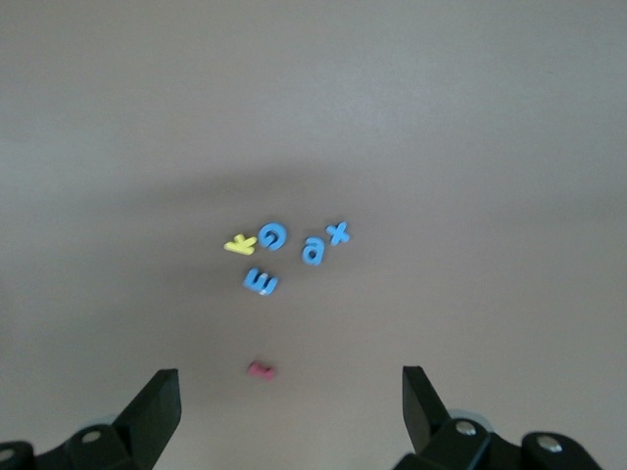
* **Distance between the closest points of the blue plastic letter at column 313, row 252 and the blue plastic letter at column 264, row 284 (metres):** 0.04
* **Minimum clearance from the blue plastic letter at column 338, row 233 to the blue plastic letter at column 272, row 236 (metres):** 0.05
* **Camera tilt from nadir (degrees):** 14
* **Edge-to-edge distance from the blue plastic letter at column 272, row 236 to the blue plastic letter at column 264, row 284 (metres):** 0.03
